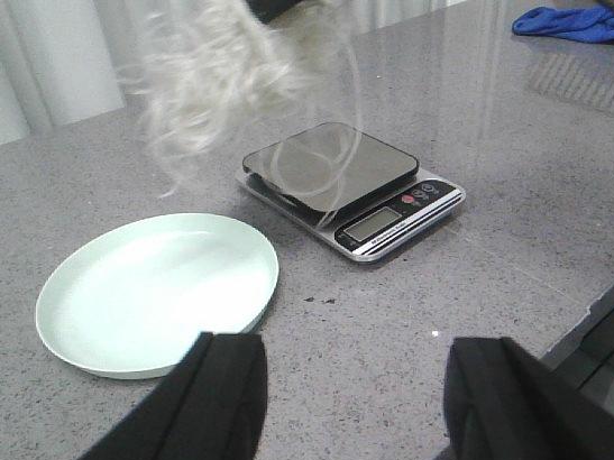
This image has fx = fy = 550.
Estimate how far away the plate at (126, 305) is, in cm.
40.9
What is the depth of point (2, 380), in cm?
38.9
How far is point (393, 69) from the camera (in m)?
0.847
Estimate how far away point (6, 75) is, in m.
0.666
